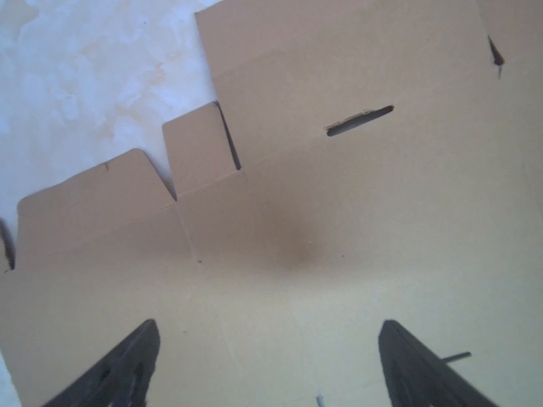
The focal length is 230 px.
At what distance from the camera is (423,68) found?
14.1cm

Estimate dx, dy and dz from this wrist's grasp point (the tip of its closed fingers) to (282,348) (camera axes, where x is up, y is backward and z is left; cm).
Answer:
(-4.6, -6.9, -1.0)

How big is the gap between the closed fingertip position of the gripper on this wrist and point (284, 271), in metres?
0.066

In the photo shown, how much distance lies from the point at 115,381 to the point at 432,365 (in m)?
0.094

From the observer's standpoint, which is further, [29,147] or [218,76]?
[29,147]

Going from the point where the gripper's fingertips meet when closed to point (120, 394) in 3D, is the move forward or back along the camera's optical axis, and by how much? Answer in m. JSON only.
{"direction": "back", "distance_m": 0.023}

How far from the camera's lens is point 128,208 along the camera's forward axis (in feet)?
0.557

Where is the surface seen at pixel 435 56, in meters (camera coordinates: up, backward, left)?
(0.083, -0.139, -0.099)

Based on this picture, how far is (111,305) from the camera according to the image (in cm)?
17.7

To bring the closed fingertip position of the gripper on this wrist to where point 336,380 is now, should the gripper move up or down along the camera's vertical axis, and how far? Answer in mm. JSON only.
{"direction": "down", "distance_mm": 65}

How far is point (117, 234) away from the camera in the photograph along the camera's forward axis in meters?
0.172

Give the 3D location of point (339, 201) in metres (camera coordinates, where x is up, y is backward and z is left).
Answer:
(0.001, -0.152, -0.045)

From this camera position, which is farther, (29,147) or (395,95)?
(29,147)

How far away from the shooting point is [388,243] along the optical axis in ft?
0.492

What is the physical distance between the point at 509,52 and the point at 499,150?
0.172 feet

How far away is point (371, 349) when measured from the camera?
0.156 meters

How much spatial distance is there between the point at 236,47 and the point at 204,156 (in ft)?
0.233

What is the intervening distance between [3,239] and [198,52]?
8.36 inches

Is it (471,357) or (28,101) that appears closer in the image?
(471,357)

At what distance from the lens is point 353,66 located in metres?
0.145

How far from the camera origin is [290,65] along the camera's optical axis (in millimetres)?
150

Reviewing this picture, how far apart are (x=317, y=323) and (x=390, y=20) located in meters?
0.188

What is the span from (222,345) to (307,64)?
0.631ft

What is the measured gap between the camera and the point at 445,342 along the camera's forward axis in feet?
0.493

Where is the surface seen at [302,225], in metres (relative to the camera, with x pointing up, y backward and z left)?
(-0.014, -0.156, -0.021)
